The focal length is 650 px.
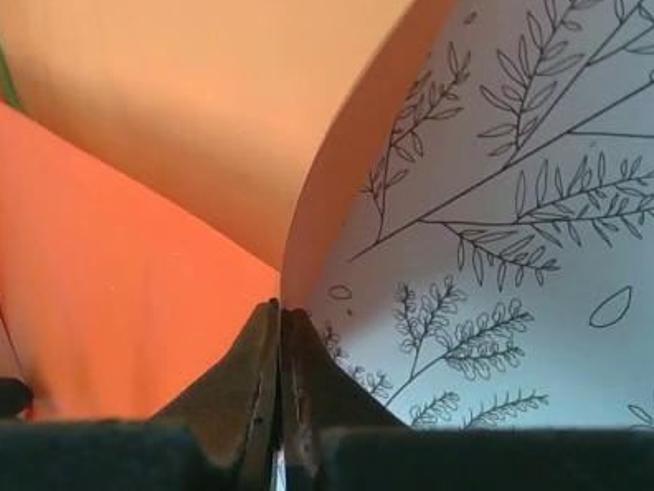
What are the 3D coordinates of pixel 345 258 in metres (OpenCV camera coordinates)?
(0.005, 0.004, 0.176)

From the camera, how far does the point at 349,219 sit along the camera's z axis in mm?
174

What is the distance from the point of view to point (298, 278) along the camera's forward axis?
0.577 ft

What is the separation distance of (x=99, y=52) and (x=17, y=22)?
0.188 ft

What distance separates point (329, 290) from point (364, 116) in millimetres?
49

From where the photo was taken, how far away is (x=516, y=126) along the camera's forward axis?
14.4 cm

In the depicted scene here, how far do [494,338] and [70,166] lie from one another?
163 millimetres

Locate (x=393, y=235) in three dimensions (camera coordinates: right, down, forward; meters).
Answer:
(0.017, -0.003, 0.167)

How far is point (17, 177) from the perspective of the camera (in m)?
0.257

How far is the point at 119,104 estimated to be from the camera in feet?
0.733

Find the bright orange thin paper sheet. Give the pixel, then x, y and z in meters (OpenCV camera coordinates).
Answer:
(222, 42), at (-0.031, -0.060, 0.190)

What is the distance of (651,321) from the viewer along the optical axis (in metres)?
0.134

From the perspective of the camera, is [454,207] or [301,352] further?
[454,207]

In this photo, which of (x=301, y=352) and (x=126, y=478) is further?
(x=301, y=352)

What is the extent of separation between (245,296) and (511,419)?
0.262ft

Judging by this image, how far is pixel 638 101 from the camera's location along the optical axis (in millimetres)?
129

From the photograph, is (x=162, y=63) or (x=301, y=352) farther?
(x=162, y=63)

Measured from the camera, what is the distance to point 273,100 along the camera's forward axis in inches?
7.19
